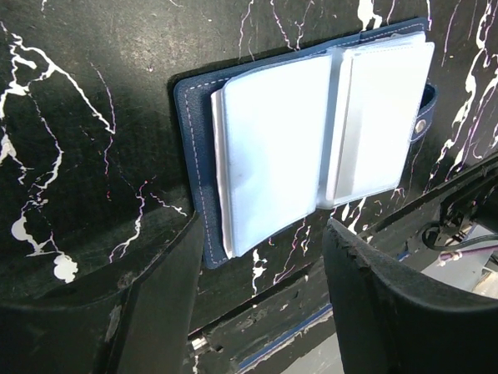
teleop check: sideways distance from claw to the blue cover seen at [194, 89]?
The side-to-side move that centers the gripper on the blue cover seen at [194, 89] is 2.4 cm left.
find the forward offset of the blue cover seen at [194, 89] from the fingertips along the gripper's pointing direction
Along the gripper's pointing direction, the blue cover seen at [194, 89] lies ahead of the fingertips by 3.1 cm.
